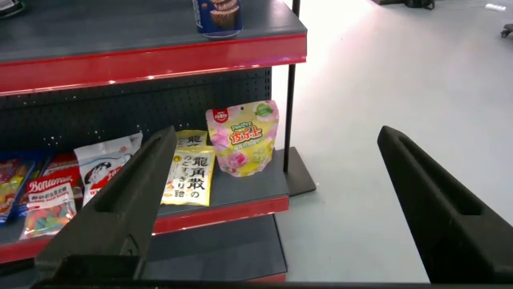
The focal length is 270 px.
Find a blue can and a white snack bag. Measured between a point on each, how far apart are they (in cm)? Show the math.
Blue can: pixel (218, 13), depth ≈ 34.1 cm
White snack bag: pixel (102, 156), depth ≈ 71.6 cm
Gap across the image ≈ 42.2 cm
Depth gap = 71.6 − 34.1 = 37.5 cm
Total distance = √(gap across the image² + depth gap²) = √(42.2² + 37.5²) = 56.5 cm
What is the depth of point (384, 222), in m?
1.215
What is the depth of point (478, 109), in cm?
180.7
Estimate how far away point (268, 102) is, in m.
0.632
